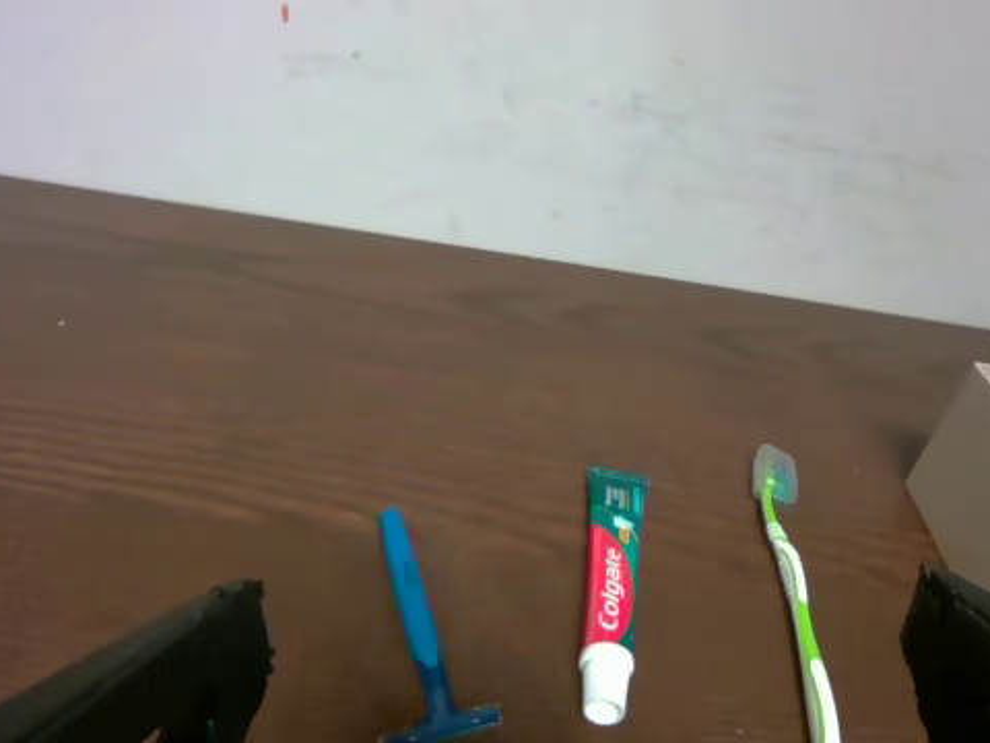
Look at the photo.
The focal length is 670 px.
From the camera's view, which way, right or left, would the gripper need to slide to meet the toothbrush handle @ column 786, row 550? right
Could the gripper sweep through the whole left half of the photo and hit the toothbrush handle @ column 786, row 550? no
